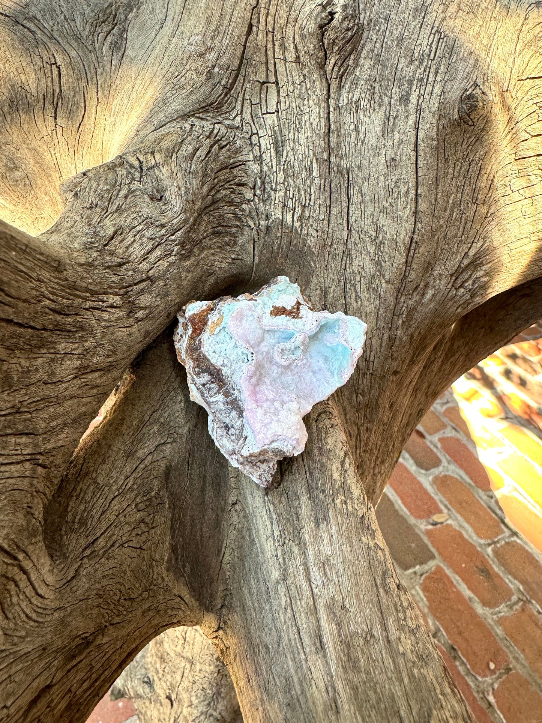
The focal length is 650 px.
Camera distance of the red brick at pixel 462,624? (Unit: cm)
The z-distance from the camera to the red brick at pixel 462,624 is 103.5 cm.

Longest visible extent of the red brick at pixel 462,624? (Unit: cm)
In the real world, the longest dimension of the red brick at pixel 462,624 is about 18.5 cm.

